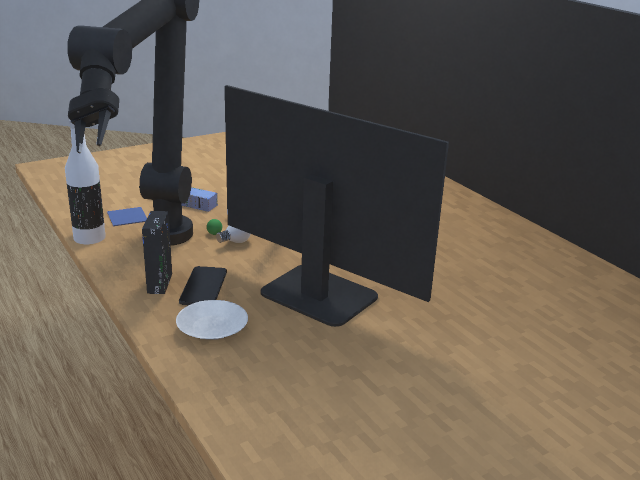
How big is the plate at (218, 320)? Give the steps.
Physical size ≈ 14.2 cm
Edges: (176, 320), (247, 320)
Size in pixels = 247 - 176 = 71 px
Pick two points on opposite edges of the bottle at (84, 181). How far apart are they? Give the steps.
Physical size ≈ 7.2 cm
Edges: (67, 183), (99, 180)
Size in pixels = sqrt((99 - 67)^2 + (183 - 180)^2) = 32 px
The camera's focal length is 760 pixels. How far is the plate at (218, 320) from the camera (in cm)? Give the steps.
Depth = focal length * physical size / size in pixels = 760 * 14.2 / 71 = 152.0 cm
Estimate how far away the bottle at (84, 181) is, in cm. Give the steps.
Depth = focal length * physical size / size in pixels = 760 * 7.2 / 32 = 171.0 cm
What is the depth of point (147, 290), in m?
1.642
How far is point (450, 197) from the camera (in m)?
2.172
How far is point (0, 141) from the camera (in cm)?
467.8
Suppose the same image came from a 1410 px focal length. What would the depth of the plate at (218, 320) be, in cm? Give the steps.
Depth = focal length * physical size / size in pixels = 1410 * 14.2 / 71 = 282.0 cm
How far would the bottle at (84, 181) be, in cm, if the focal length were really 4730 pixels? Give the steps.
Depth = focal length * physical size / size in pixels = 4730 * 7.2 / 32 = 1064.2 cm
